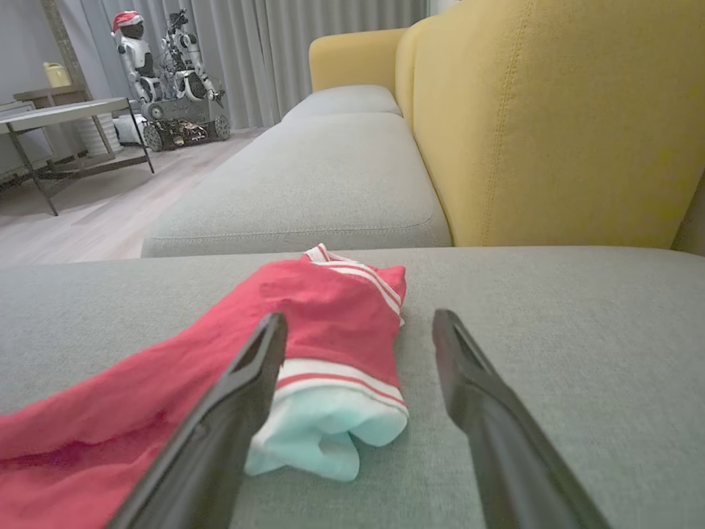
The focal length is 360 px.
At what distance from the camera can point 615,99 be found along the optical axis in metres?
0.428

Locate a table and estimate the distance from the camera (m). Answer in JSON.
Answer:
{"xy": [31, 118], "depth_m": 1.716}

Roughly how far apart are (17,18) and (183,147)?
139.5 centimetres

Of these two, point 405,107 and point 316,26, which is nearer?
point 405,107

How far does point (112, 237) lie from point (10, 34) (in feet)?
7.687

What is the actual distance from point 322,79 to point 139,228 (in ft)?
5.890

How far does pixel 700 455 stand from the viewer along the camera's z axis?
18.7cm

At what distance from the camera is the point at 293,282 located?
21.1 centimetres

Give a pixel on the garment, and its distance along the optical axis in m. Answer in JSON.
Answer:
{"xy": [104, 411], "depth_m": 0.171}

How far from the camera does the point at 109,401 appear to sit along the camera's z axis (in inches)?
6.72

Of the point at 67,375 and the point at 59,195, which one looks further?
the point at 59,195

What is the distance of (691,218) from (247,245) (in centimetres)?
66.9

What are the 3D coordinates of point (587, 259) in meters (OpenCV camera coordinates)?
(0.256, -0.005, 0.392)

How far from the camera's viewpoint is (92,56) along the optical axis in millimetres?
3385

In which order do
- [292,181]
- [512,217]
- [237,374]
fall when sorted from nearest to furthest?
[237,374] → [512,217] → [292,181]

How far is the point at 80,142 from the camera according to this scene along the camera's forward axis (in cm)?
301.2

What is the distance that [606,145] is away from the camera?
45.2cm

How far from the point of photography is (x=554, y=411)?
0.219m

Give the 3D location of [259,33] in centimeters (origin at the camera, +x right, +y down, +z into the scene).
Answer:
(-82.1, -203.7, 333.2)
